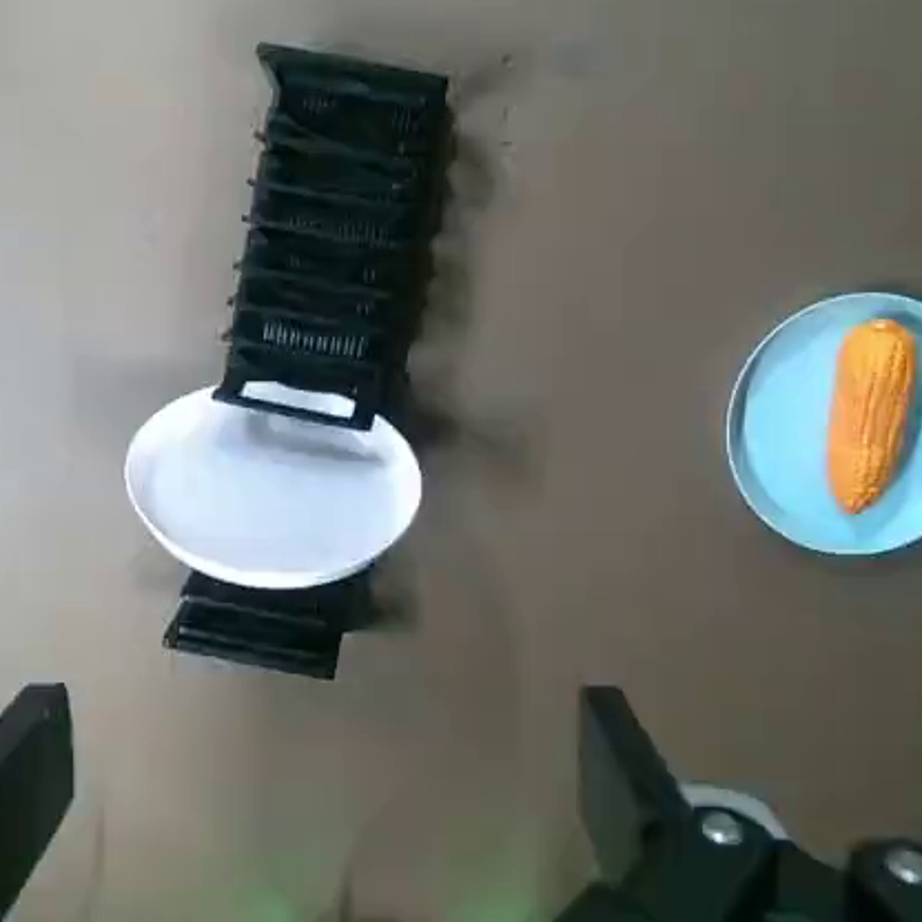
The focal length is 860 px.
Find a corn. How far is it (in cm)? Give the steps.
Position in the image: (874, 388)
Edge pixels: (857, 514), (883, 320)
Apparent span = sqrt((883 - 857)^2 + (514 - 320)^2) = 196 px
Physical span: about 13.3 cm
Depth = focal length * physical span / apparent span = 860 * 13.3 / 196 = 58.4 cm
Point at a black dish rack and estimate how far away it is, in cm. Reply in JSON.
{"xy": [357, 136], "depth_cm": 57.6}
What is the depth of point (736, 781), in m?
0.66
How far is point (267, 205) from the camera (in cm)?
57.8
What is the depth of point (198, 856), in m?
0.69
